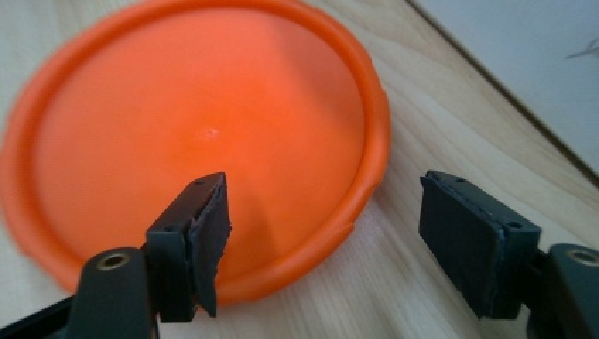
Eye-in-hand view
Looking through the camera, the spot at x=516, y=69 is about 5 inches away.
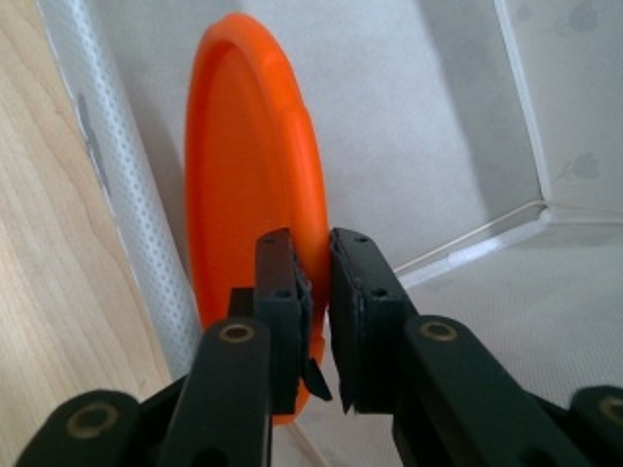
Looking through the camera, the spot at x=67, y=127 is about 9 inches away.
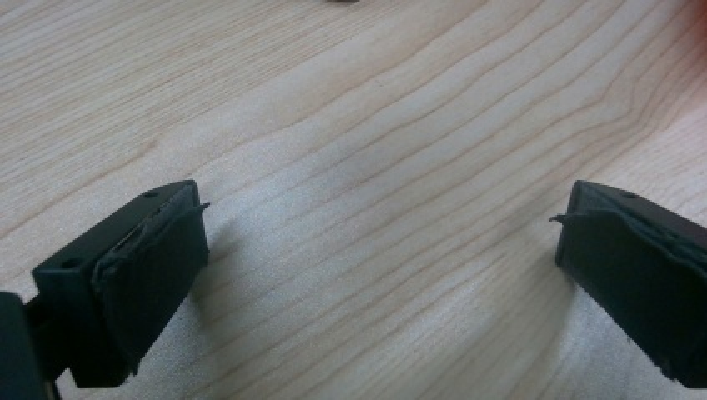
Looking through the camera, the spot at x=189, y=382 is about 4 inches away.
